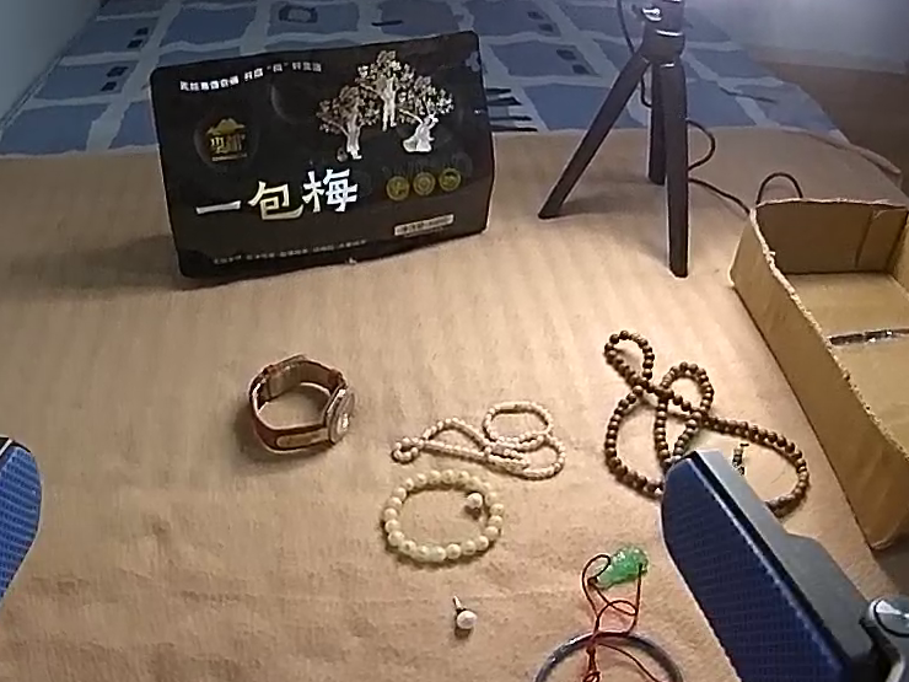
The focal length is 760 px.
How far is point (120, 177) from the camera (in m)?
0.66
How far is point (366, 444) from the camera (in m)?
0.41
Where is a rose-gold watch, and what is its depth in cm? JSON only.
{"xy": [281, 377], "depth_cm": 43.6}
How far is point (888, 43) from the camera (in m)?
1.77
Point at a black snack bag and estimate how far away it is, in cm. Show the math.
Pixel: (323, 155)
Endpoints: (164, 176), (489, 131)
Size in pixels = √((489 − 164)² + (176 − 131)²) = 328 px
Real size ≈ 23.2 cm
Distance from the camera = focal length × real size / size in pixels = 760 × 23.2 / 328 = 53.8 cm
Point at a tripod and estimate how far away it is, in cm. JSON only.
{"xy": [657, 55], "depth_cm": 50.5}
